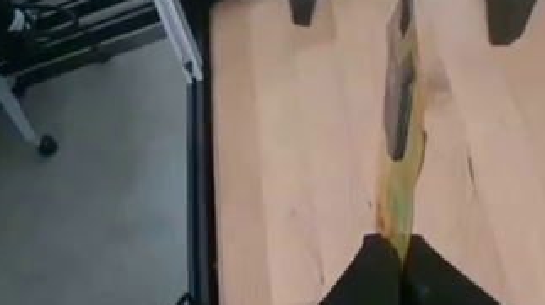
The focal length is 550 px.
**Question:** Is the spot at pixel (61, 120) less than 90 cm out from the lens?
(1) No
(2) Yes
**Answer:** (1) No

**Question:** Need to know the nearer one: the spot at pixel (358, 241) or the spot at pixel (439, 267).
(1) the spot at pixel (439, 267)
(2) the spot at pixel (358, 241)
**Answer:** (1) the spot at pixel (439, 267)

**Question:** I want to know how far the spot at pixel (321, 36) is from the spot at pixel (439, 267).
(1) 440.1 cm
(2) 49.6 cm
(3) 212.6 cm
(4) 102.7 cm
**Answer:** (2) 49.6 cm

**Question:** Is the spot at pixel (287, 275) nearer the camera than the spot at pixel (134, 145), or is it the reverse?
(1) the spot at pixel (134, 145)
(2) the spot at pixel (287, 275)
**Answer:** (2) the spot at pixel (287, 275)

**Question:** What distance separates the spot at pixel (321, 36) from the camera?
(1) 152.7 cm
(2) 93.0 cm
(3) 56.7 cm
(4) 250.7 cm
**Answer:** (3) 56.7 cm

